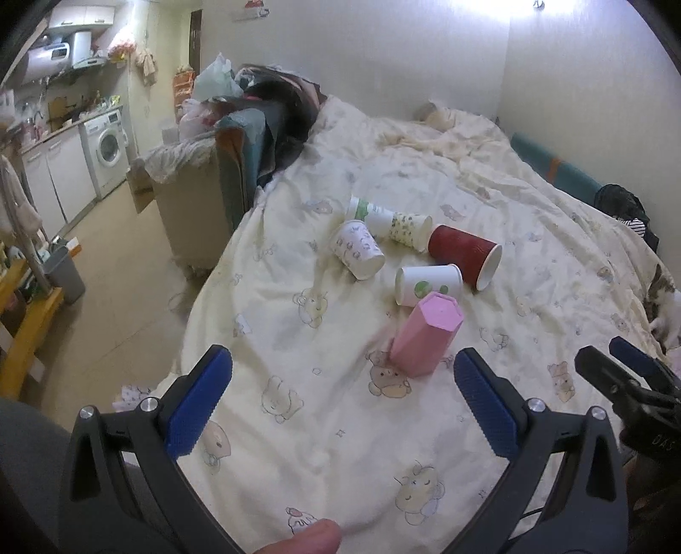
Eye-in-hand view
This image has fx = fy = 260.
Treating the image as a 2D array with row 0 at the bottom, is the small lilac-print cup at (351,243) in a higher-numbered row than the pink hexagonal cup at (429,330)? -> Yes.
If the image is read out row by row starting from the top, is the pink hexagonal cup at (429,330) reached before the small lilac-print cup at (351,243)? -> No.
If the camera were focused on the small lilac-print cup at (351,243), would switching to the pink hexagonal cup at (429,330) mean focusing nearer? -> Yes.
